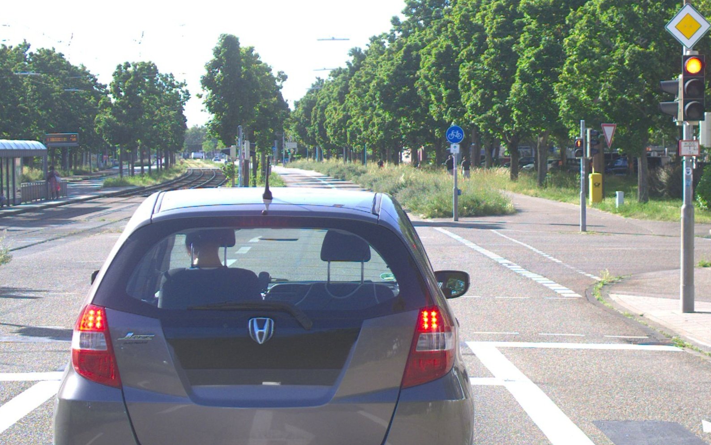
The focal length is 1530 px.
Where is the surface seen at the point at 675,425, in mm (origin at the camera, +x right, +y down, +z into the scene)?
(2147, 1350, 10278)

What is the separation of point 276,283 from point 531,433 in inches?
101

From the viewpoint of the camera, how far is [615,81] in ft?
181

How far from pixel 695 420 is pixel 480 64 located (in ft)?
225

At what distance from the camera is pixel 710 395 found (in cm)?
1187

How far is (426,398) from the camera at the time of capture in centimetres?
589

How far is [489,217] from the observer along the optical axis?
52.4 meters

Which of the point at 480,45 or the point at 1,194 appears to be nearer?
the point at 1,194

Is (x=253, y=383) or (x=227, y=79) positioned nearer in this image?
(x=253, y=383)

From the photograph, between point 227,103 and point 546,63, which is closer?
point 227,103

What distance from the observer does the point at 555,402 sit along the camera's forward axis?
1128cm

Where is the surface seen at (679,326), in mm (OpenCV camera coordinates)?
(3778, 1196, 17847)

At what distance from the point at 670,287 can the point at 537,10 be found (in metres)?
42.9

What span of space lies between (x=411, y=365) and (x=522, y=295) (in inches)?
651

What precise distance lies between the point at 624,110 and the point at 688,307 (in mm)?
35128

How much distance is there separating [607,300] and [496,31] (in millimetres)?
57257

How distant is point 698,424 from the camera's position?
33.8ft

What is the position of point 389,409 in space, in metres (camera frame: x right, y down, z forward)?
(0.13, 0.69, 5.73)

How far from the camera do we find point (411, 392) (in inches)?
227

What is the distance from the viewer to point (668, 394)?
1189cm

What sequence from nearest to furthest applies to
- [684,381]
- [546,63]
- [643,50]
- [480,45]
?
[684,381], [643,50], [546,63], [480,45]

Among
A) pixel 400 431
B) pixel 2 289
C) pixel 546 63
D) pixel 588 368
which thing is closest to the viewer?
pixel 400 431

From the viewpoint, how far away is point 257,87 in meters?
56.3
